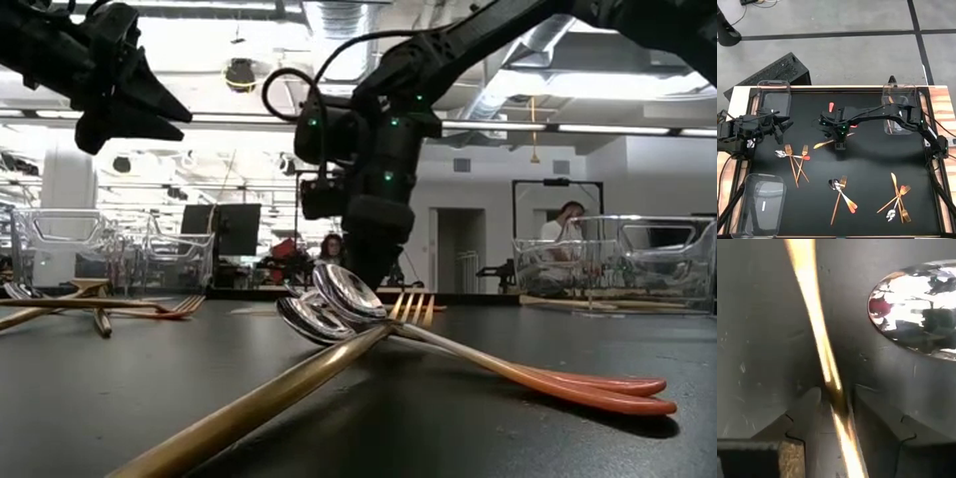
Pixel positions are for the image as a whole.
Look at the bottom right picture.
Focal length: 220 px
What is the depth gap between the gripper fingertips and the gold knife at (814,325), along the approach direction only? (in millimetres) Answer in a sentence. Moving straight along its axis, the tool tip reaches the level of the gold knife at (814,325) after 7 mm.
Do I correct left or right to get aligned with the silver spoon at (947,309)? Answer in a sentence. With respect to the fingers, the silver spoon at (947,309) is located on the right.
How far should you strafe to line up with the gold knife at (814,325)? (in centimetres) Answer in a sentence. The left/right gap between the gripper fingers and the gold knife at (814,325) measures 1.1 cm left.
